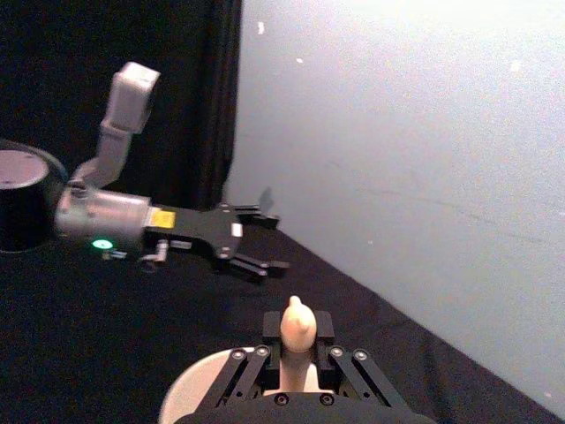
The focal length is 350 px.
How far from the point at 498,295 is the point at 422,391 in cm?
15.5

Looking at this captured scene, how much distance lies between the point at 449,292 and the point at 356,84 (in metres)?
0.368

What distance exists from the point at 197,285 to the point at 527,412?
1.383 ft

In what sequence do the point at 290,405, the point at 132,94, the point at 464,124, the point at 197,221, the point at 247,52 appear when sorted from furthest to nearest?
the point at 247,52, the point at 464,124, the point at 197,221, the point at 132,94, the point at 290,405

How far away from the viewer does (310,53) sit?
694mm

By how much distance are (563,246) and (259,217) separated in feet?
1.086

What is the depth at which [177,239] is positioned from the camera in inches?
13.58

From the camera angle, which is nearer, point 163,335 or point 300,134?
point 163,335

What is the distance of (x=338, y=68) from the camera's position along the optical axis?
63.1 centimetres

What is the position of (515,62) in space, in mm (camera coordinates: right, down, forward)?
(271, -173, 398)

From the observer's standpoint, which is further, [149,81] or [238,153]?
[238,153]

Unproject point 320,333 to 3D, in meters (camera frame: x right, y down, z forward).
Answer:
(0.016, 0.050, 0.143)

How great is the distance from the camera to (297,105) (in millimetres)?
735

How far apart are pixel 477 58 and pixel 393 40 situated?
5.66 inches

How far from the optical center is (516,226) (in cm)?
40.3

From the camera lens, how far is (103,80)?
0.826 metres

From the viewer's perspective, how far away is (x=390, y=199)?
54.7 centimetres

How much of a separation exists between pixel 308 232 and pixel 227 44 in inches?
21.73

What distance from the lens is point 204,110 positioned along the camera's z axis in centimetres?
93.9

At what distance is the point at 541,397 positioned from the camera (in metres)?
0.388

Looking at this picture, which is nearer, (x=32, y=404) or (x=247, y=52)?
(x=32, y=404)

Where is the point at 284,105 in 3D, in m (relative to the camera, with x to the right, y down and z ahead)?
(0.009, -0.237, 0.771)

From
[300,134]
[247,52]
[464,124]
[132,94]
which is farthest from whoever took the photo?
[247,52]
